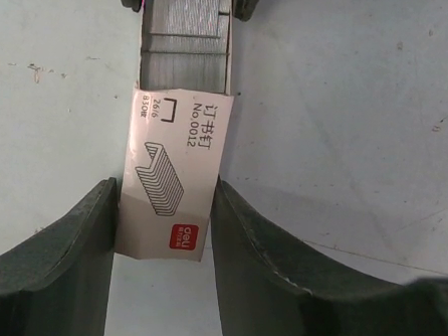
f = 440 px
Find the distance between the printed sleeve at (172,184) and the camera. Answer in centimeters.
13cm

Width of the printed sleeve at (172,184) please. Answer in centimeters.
3cm

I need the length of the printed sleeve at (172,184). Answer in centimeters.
5cm

